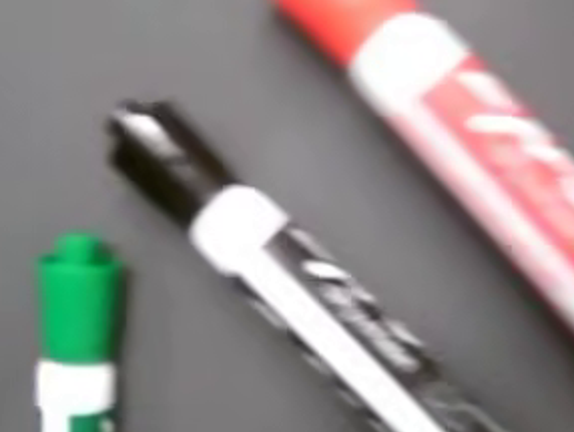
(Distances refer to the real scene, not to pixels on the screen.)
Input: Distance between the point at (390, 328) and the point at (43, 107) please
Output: Best guess: 0.100m.
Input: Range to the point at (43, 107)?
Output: That's 0.172m.
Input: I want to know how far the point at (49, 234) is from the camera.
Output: 0.174m from the camera.
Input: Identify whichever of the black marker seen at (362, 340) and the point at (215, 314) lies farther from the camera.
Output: That's the point at (215, 314).
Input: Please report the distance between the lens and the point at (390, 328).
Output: About 0.147m from the camera.
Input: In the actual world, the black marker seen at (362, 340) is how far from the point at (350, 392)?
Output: Around 0.012m, point to point.
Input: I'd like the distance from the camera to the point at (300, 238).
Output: 0.149m.
